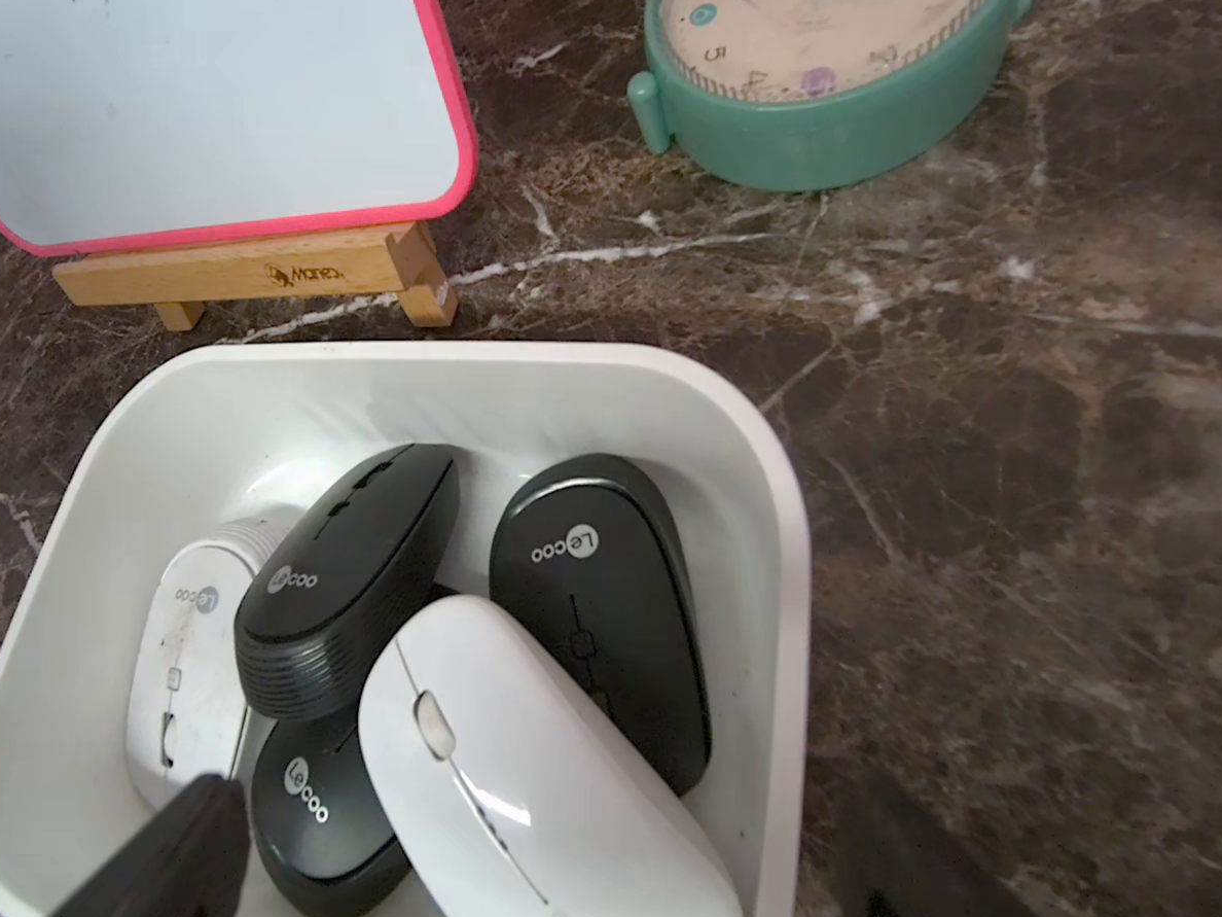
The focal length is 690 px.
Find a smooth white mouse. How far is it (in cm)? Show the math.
Pixel: (567, 866)
Endpoints: (442, 911), (630, 745)
Apparent size = sqrt((630 - 442)**2 + (911 - 745)**2) = 251 px
Physical size ~ 5.8 cm
Distance from the camera = focal length * physical size / apparent size = 690 * 5.8 / 251 = 15.9 cm
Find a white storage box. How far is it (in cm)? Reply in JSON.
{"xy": [244, 424], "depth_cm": 27.1}
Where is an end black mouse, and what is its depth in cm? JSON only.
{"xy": [347, 578], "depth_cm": 20.5}
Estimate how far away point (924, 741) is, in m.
0.180
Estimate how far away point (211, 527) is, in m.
0.280
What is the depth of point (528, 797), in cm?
16.1
